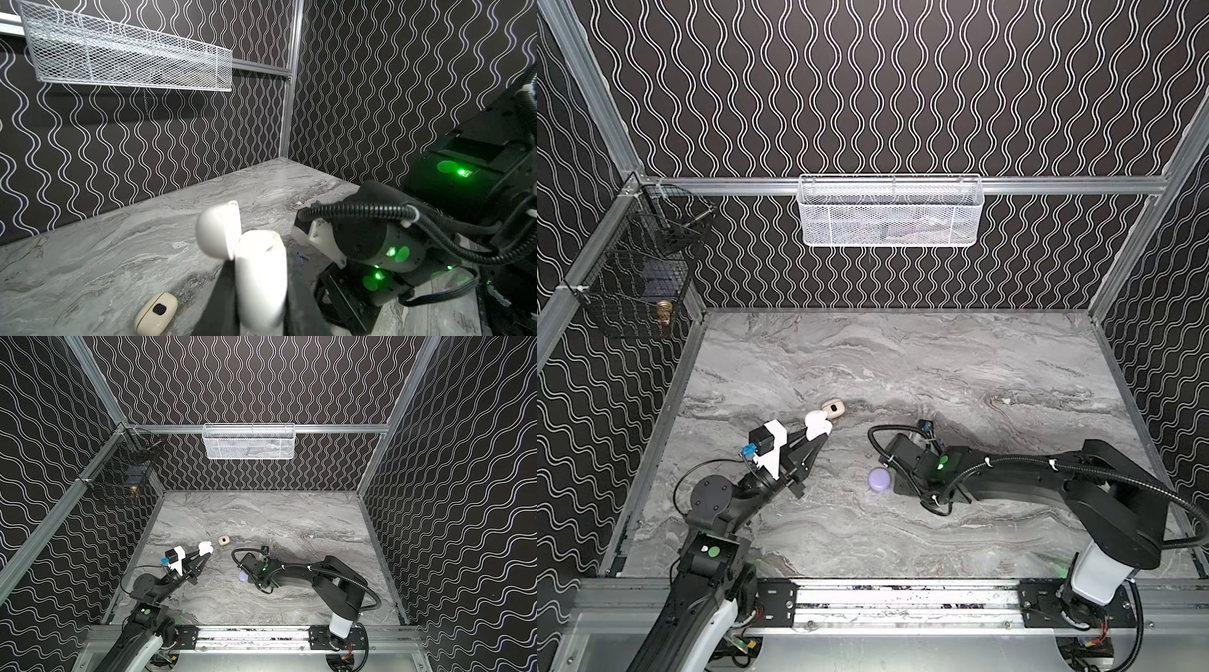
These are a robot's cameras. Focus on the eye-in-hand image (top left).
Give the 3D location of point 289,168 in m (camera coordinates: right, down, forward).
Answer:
(0.116, 0.046, 0.869)

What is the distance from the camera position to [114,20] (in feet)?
1.47

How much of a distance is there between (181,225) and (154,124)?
297 millimetres

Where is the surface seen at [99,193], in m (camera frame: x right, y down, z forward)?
(-0.444, 0.091, 0.508)

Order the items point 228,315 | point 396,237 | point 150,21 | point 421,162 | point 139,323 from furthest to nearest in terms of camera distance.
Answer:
point 150,21 → point 139,323 → point 421,162 → point 396,237 → point 228,315

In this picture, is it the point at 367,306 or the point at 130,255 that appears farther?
the point at 130,255

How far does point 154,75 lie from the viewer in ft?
1.36

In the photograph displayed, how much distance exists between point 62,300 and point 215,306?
0.42 m

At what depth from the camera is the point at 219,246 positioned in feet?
0.24

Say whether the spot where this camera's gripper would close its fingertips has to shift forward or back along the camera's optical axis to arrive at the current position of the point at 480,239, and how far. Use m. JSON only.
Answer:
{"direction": "forward", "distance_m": 0.062}

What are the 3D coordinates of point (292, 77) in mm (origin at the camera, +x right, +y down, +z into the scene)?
(139, -368, 933)

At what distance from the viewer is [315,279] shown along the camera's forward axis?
0.36m

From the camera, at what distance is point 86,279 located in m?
0.33

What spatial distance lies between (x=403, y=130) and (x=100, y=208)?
971mm

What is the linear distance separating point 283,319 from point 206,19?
0.74 meters

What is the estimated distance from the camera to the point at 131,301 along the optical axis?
12.02 inches

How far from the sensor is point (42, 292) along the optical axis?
305 millimetres

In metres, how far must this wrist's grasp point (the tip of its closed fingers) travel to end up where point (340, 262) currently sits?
0.20

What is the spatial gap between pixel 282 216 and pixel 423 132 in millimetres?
533

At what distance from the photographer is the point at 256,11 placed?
72.9 cm

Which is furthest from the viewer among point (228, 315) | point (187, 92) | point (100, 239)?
point (187, 92)

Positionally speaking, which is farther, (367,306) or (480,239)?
(367,306)

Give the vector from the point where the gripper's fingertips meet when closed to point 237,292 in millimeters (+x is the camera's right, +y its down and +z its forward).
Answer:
(-9, -3, -24)

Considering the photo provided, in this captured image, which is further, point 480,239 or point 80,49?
point 80,49

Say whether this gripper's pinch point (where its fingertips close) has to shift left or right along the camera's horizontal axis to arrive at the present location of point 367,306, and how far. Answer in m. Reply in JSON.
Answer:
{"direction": "right", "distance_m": 0.122}

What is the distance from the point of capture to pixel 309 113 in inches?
36.10
